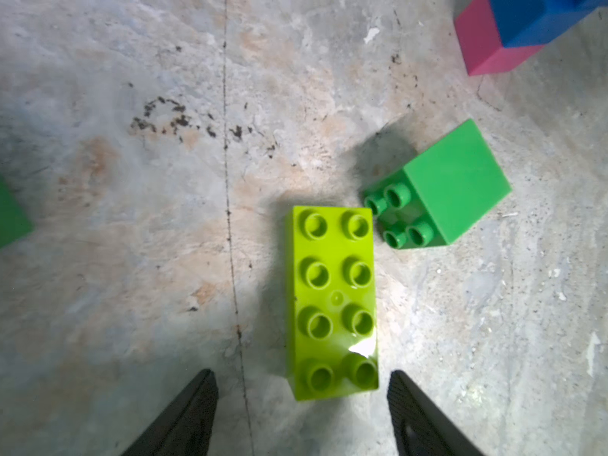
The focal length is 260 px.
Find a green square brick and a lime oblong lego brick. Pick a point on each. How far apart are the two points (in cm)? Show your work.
Green square brick: at (444, 189), depth: about 9.6 cm
Lime oblong lego brick: at (332, 302), depth: about 9.3 cm
Difference in the image plane: about 5.7 cm
Depth difference = 9.6 - 9.3 = 0.3 cm
Straight-line distance = sqrt(difference in the image plane^2 + depth difference^2) = sqrt(5.7^2 + 0.3^2) = 5.7 cm
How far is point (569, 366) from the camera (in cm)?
13.9
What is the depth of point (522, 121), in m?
0.148
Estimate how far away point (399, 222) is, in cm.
10.9
